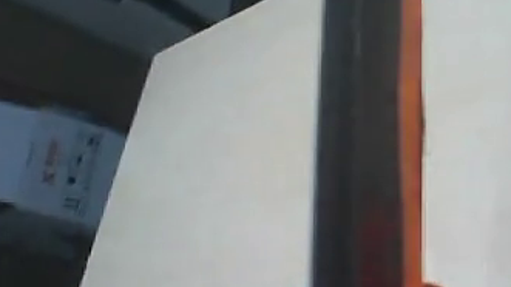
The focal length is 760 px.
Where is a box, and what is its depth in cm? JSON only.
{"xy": [42, 161], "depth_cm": 136.5}
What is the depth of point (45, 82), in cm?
147.6
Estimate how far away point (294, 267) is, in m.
0.550
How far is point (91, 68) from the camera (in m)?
1.537
